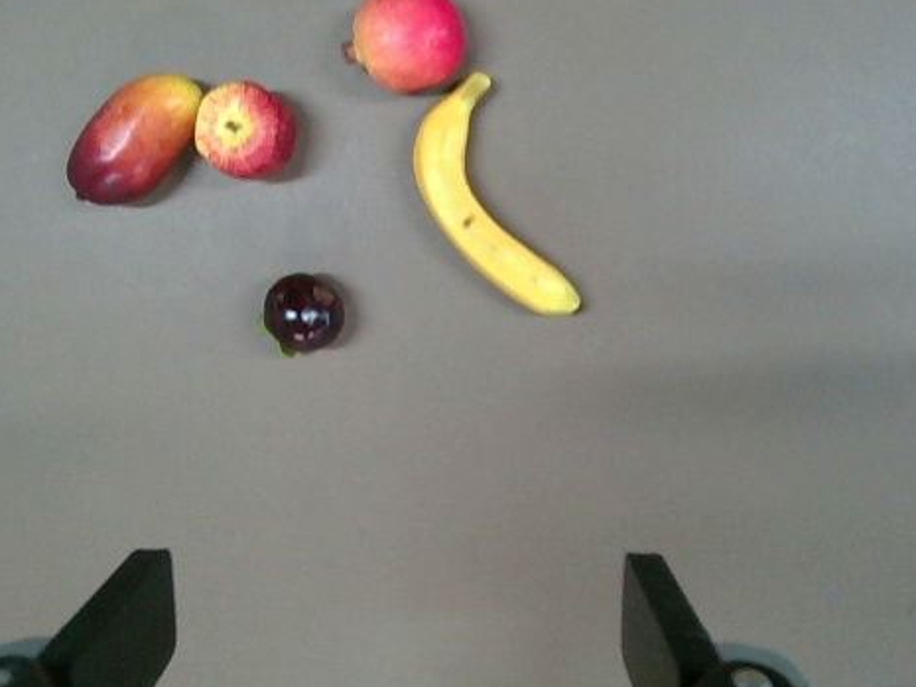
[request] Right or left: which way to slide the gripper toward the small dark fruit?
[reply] left
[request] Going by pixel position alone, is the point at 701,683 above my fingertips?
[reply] no
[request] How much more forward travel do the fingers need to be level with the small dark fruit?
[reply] around 39.9 centimeters
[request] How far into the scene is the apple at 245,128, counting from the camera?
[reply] around 53.5 centimeters
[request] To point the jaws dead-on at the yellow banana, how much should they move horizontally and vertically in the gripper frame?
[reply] right 5.2 centimeters and up 6.2 centimeters
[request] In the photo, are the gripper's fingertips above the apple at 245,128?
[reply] no
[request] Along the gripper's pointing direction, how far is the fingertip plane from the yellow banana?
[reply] around 40.1 centimeters
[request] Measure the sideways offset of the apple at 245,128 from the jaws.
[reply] left 13.1 centimeters
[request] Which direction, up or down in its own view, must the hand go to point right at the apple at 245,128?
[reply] up
